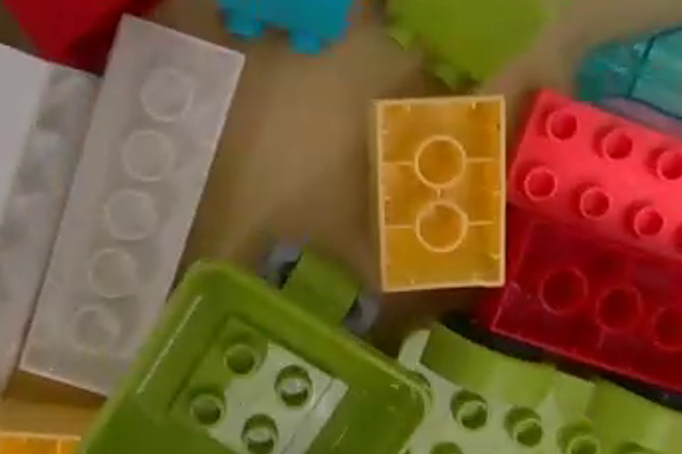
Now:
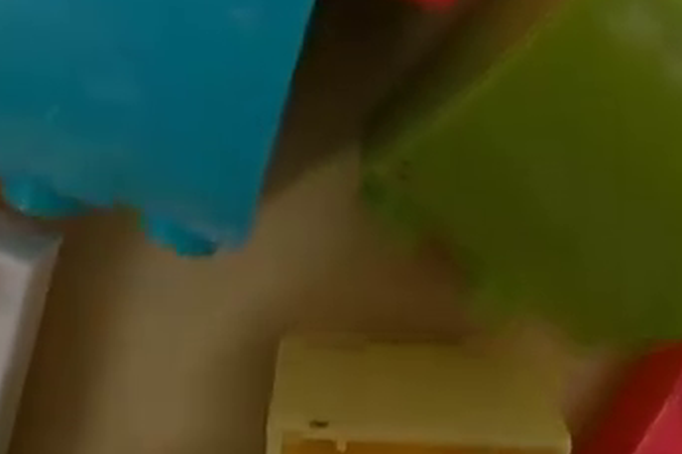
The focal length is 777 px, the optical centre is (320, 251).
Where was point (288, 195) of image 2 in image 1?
[347, 44]
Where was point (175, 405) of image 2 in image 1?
[290, 161]
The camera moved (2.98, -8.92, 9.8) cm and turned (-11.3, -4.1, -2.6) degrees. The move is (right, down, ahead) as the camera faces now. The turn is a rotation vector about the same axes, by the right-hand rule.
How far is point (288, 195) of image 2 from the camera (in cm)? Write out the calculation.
Same point in image 1: (347, 44)
Lens distortion: small
With the camera's turn undone = (347, 44) rotated by (11.3, 4.1, 2.6) degrees = (421, -130)
Disparity in y = -130 - 195 = -325 px
Pixels from centre = -130 - 251 = -381 px
Depth = (focal length × move down - pixels from centre × move ahead) / disparity = (777 × (-8.92) - (-381) × 9.8) / (-325) = (-6930.84 - (-3733.8)) / (-325) = -3197.04 / (-325) = 9.8 cm
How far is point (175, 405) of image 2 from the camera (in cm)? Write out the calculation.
Same point in image 1: (290, 161)
Lens distortion: small
With the camera's turn undone = (290, 161) rotated by (11.3, 4.1, 2.6) degrees = (354, 0)
Disparity in y = 0 - 405 = -405 px
Pixels from centre = 0 - 251 = -251 px
Depth = (focal length × move down - pixels from centre × move ahead) / disparity = (777 × (-8.92) - (-251) × 9.8) / (-405) = (-6930.84 - (-2459.8)) / (-405) = -4471.04 / (-405) = 11.0 cm
